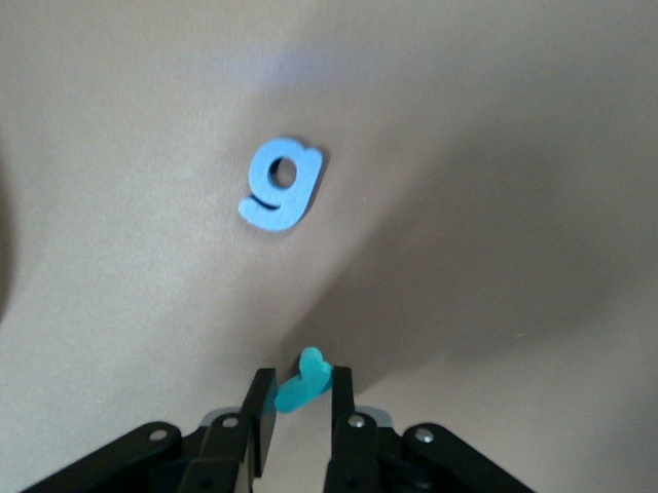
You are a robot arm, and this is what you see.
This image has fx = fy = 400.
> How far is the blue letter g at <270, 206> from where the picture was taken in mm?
147 mm.
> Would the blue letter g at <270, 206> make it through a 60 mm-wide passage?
yes
